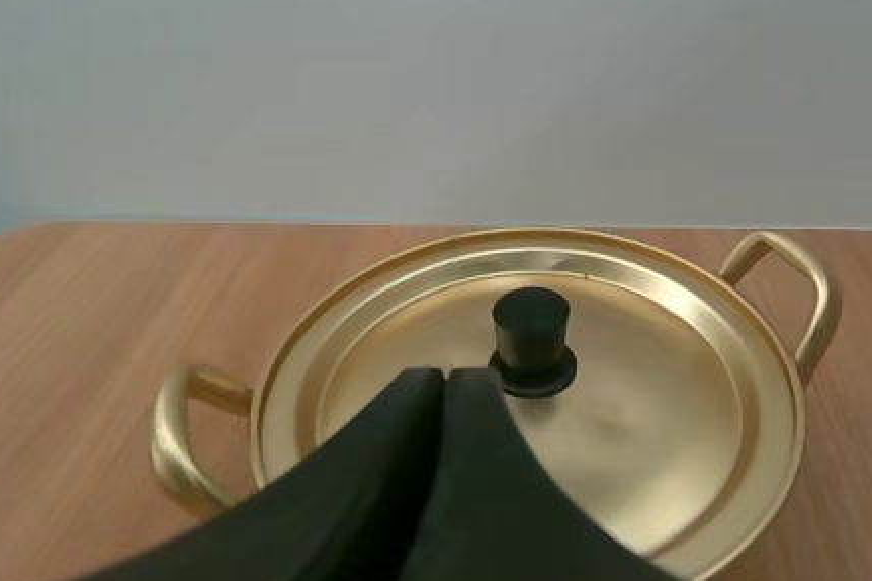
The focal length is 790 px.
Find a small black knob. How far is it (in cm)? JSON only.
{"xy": [535, 365], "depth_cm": 22.4}
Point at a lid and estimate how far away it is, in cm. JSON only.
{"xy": [670, 436], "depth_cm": 21.4}
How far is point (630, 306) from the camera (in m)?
0.269
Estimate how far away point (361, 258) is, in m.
0.421
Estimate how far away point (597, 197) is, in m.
0.448
